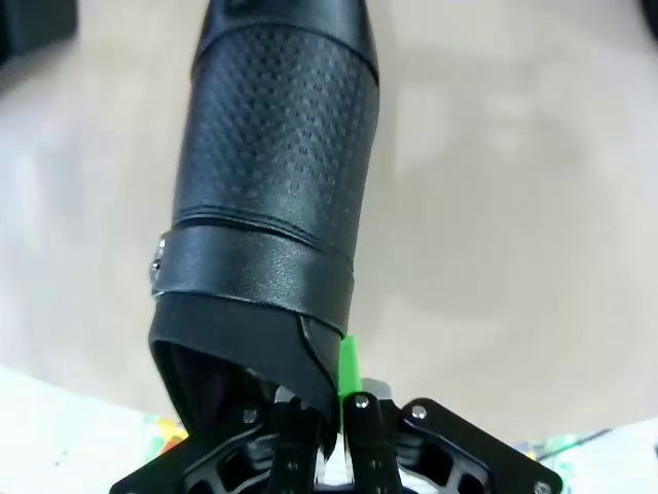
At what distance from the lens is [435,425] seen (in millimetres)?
93

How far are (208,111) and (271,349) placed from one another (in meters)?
0.07

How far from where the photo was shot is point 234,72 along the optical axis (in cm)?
10.2

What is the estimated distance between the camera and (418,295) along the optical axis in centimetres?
23.9

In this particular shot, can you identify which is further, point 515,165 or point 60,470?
point 60,470

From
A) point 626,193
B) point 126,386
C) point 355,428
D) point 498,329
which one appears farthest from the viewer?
point 126,386

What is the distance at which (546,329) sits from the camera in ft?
0.75

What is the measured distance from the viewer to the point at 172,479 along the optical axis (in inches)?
2.82

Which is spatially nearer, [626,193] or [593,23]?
[593,23]

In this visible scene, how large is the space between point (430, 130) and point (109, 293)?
29.6cm

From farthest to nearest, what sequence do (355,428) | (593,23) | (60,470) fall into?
(60,470)
(593,23)
(355,428)

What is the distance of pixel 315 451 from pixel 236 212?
0.07m

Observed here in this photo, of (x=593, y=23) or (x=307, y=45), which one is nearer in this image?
(x=307, y=45)

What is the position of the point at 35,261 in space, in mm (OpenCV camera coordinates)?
(-313, 8, 314)

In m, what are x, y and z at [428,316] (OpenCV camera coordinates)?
(0.067, 0.042, 0.244)

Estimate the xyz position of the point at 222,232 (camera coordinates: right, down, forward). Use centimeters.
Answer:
(-2.8, -0.6, 9.8)

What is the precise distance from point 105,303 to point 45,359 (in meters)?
0.21

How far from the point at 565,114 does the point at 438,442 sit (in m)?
0.19

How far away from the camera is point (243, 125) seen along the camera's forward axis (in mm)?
101

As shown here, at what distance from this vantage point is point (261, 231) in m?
0.10

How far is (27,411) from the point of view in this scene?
1.468 feet

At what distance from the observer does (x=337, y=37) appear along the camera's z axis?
10.9 centimetres

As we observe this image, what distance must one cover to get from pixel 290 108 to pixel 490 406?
26.9cm
